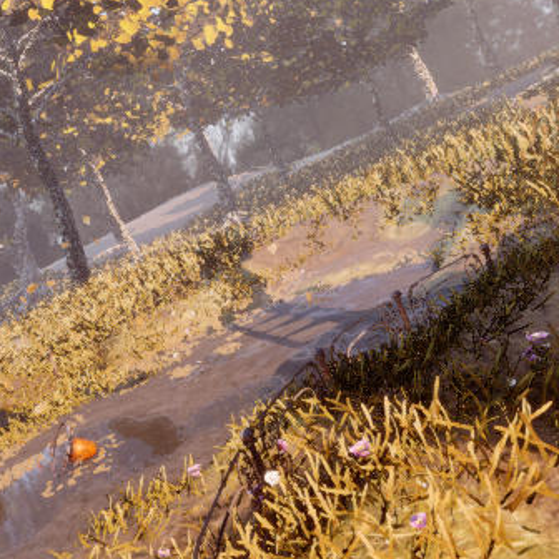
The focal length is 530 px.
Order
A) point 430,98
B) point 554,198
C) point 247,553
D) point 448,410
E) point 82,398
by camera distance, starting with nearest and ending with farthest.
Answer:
point 247,553 < point 448,410 < point 554,198 < point 82,398 < point 430,98

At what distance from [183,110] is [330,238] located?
36593mm

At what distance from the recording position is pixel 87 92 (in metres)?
45.7

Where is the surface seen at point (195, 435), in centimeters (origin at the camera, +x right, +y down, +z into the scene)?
(-154, 278, 937)

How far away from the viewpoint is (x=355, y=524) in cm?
403

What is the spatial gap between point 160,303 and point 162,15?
1914cm

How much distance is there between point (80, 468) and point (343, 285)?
32.2 ft

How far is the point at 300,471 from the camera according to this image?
6105 mm

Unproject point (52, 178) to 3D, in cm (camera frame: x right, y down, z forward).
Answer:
(-1288, -566, 2860)

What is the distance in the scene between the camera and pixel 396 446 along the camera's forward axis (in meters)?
4.51

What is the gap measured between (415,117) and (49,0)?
132ft

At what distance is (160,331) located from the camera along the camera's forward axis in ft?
58.3

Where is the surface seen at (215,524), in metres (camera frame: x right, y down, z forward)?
(-0.76, 2.78, 5.97)

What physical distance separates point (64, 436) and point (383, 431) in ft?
29.2

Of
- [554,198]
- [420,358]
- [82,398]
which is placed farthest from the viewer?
[82,398]

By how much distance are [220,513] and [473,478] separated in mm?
3395

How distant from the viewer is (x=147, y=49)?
32.6 m

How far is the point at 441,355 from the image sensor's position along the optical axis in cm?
701

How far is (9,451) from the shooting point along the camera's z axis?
1211 cm

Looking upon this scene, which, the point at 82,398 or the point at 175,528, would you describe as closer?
the point at 175,528

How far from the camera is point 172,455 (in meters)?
8.87

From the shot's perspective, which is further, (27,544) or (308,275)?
(308,275)

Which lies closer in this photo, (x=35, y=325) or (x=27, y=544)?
(x=27, y=544)
